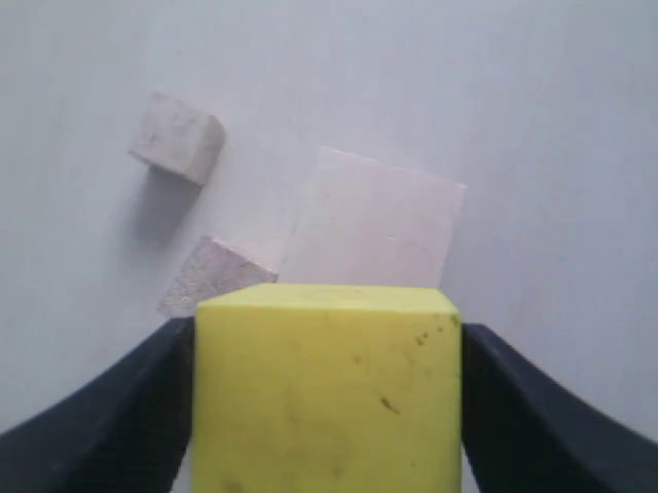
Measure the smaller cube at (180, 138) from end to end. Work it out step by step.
True span ≈ 5.1 cm
Edges: (141, 123), (218, 154)
Apparent span = √((218 - 141)² + (154 - 123)²) = 83 px
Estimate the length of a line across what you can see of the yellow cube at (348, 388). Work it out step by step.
True span ≈ 5.0 cm
Edges: (194, 388), (460, 388)
Apparent span = 460 - 194 = 266 px
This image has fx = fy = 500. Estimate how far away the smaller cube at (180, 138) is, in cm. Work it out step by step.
Distance from the camera = focal length × true span / apparent span = 500 × 5.1 / 83 = 30.7 cm
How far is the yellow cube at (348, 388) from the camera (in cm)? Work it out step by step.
Distance from the camera = focal length × true span / apparent span = 500 × 5.0 / 266 = 9.4 cm
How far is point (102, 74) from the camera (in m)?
0.346
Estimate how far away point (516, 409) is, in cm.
8.5
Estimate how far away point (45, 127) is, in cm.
34.2
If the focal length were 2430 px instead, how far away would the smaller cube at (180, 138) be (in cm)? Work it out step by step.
Distance from the camera = focal length × true span / apparent span = 2430 × 5.1 / 83 = 149.3 cm
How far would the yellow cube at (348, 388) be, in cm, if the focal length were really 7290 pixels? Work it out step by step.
Distance from the camera = focal length × true span / apparent span = 7290 × 5.0 / 266 = 137.0 cm
